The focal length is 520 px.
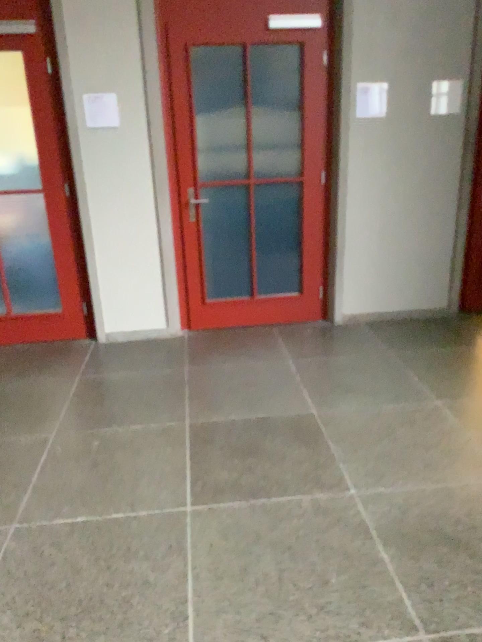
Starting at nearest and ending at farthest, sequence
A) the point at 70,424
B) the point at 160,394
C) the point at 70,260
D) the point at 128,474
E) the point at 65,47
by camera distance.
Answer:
the point at 128,474, the point at 70,424, the point at 160,394, the point at 65,47, the point at 70,260

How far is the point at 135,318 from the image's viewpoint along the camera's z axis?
3938 mm

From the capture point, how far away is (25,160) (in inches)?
141

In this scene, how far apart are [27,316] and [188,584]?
2.72 m

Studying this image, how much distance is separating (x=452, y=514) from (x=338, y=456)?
0.55 metres

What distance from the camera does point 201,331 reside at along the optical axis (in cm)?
408

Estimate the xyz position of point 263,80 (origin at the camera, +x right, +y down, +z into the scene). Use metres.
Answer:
(0.16, -1.60, 3.59)

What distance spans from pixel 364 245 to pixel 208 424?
196 centimetres

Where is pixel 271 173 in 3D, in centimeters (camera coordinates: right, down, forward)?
(23, -102, 379)

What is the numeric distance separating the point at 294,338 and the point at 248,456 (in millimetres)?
1525

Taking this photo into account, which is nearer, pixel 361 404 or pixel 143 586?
pixel 143 586

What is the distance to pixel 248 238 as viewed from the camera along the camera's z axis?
391 cm

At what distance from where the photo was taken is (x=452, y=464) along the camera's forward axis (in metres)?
2.35

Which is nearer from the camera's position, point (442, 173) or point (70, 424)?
point (70, 424)

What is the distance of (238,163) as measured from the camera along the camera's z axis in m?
3.75

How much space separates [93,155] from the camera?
3.54 metres

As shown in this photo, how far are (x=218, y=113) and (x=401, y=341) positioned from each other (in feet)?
6.80

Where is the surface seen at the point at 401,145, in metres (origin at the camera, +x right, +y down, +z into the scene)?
(1.16, -1.21, 3.76)

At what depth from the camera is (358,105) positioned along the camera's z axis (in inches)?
143

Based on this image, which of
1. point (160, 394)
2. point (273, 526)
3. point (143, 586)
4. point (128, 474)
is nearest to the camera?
point (143, 586)

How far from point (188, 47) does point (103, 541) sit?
9.91 ft

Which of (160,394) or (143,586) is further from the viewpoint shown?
(160,394)

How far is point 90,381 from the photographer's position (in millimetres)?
3307
